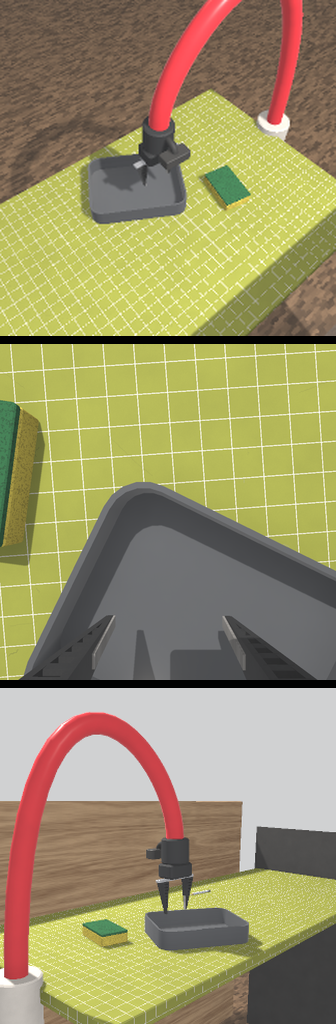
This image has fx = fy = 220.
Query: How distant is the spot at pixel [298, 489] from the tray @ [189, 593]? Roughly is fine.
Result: roughly 13 centimetres
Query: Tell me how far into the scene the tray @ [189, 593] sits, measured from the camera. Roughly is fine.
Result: roughly 18 centimetres
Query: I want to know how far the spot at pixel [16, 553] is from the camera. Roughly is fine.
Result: roughly 18 centimetres
